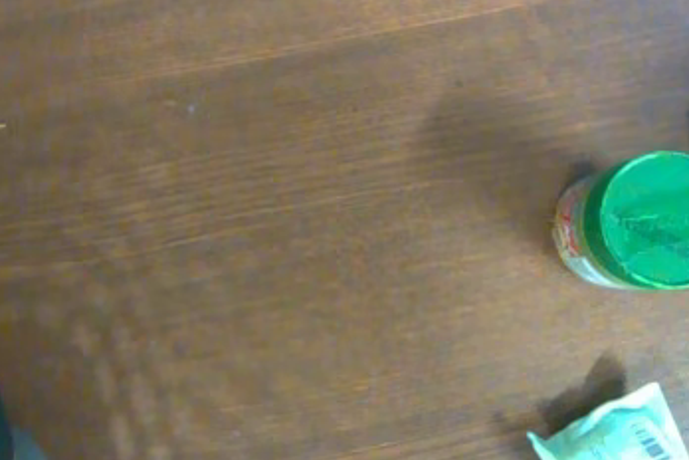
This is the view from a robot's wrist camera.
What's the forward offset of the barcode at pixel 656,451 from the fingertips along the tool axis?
Roughly 17.4 centimeters.
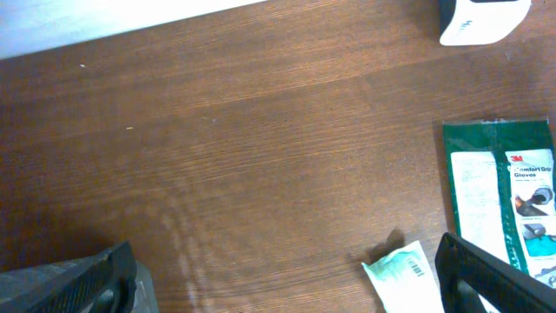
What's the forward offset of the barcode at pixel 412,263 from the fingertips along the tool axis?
Roughly 18.2 centimeters.
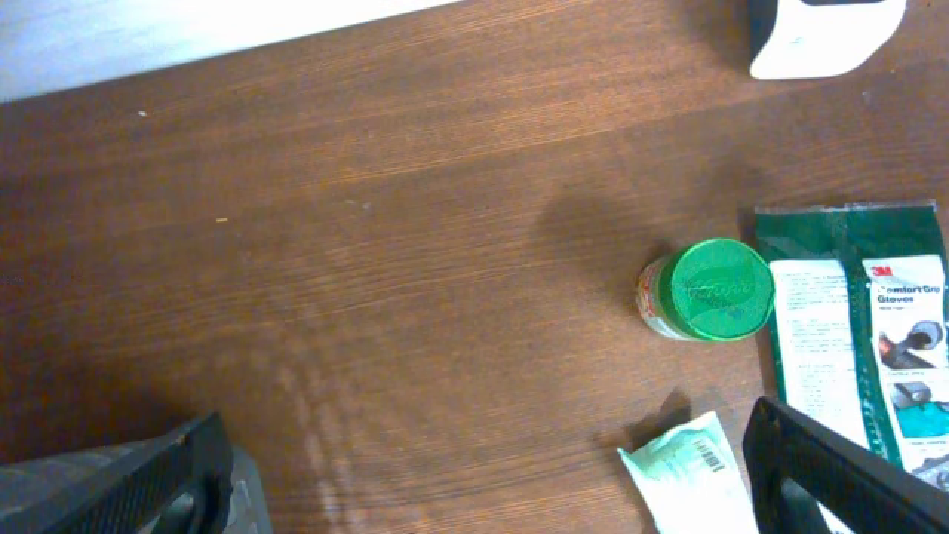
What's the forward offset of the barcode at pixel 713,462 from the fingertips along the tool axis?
Roughly 17.4 centimeters.
